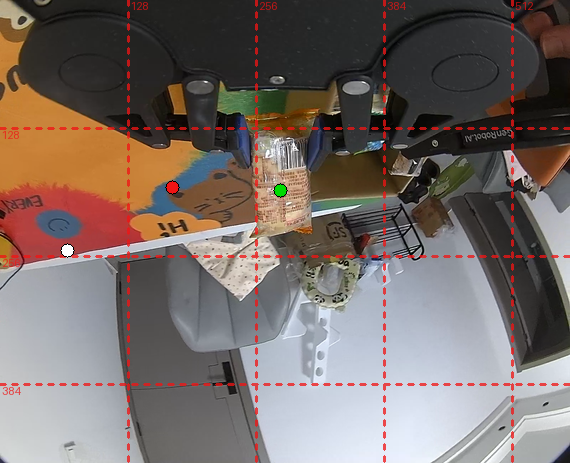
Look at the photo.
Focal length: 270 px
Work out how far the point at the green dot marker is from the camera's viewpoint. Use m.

0.149 meters from the camera.

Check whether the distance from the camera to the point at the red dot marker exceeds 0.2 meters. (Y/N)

Y

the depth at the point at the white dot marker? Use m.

That's 0.411 meters.

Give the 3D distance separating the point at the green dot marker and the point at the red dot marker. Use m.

0.266 meters or so.

